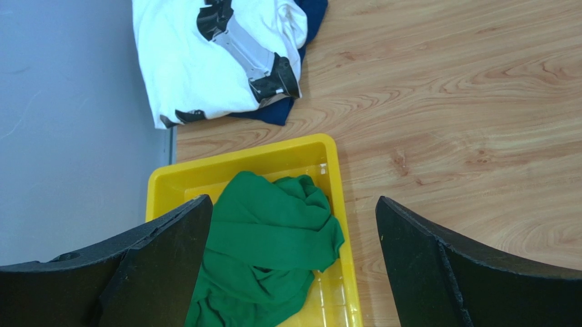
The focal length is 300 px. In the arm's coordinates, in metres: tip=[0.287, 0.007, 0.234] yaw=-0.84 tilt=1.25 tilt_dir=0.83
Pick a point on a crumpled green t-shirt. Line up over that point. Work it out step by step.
Crumpled green t-shirt: pixel (273, 238)
Spot straight below the gripper: (340, 239)
Offset right in the image: about -0.069 m
Offset up in the image: about 0.003 m
Image right, in the arm's axes = (cos(yaw), sin(yaw)) = (cos(-0.84), sin(-0.84)) = (0.667, -0.745)
Image up, in the arm's axes = (-sin(yaw), cos(yaw)) = (0.745, 0.667)
Move = offset right * image right + offset up * image up = -0.069 * (0.667, -0.745) + 0.003 * (0.745, 0.667) = (-0.044, 0.053) m
New position = tip + move = (0.287, 0.007) + (-0.044, 0.053) = (0.243, 0.060) m
Distance to move = sqrt((-0.044)^2 + 0.053^2) = 0.069 m
Lined up before moving (within 0.02 m)? 0.069 >= 0.02, so no
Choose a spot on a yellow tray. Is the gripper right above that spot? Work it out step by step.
Yellow tray: pixel (239, 162)
Spot straight below the gripper: (340, 239)
Offset right in the image: about -0.124 m
Offset up in the image: about 0.099 m
Image right, in the arm's axes = (cos(yaw), sin(yaw)) = (cos(-0.84), sin(-0.84)) = (0.667, -0.745)
Image up, in the arm's axes = (-sin(yaw), cos(yaw)) = (0.745, 0.667)
Move = offset right * image right + offset up * image up = -0.124 * (0.667, -0.745) + 0.099 * (0.745, 0.667) = (-0.009, 0.158) m
New position = tip + move = (0.287, 0.007) + (-0.009, 0.158) = (0.278, 0.165) m
Distance to move = sqrt((-0.009)^2 + 0.158^2) = 0.158 m
Lined up (within 0.02 m)? 0.158 >= 0.02, so no
